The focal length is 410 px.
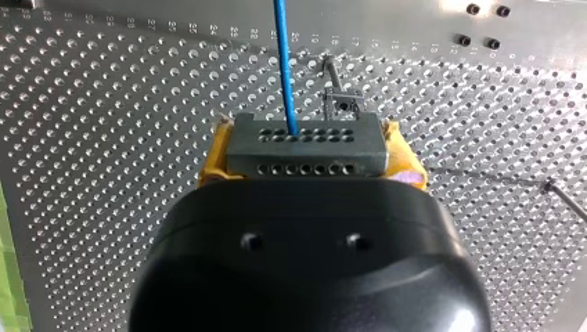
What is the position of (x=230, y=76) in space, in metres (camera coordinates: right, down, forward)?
(-0.064, -0.097, 0.430)

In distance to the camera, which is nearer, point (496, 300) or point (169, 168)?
point (169, 168)

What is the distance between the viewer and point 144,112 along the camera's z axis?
0.449 meters

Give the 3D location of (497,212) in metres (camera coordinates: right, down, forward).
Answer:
(0.251, 0.052, 0.511)

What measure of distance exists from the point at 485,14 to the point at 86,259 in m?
0.549

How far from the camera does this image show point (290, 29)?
16.01 inches

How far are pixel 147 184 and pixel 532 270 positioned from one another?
0.510 m

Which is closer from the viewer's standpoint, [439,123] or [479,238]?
[439,123]

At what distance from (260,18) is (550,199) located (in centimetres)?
40.1

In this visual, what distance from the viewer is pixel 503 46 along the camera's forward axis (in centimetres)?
41.5

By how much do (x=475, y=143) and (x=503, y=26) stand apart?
0.125 m

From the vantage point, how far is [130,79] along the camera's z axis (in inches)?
16.98

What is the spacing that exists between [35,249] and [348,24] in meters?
0.479

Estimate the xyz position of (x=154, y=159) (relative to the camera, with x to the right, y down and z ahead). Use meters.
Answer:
(-0.159, -0.012, 0.476)

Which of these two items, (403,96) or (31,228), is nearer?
(403,96)

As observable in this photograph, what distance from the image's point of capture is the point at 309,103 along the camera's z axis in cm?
44.7

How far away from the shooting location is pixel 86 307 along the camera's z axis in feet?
1.938

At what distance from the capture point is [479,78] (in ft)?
1.412

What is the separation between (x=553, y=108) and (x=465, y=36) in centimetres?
13.2

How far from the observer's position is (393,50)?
41.7cm

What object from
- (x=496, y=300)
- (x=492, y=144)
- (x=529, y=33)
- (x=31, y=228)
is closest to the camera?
(x=529, y=33)

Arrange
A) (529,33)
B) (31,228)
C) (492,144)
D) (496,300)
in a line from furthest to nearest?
(496,300), (31,228), (492,144), (529,33)

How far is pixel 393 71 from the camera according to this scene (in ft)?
1.400
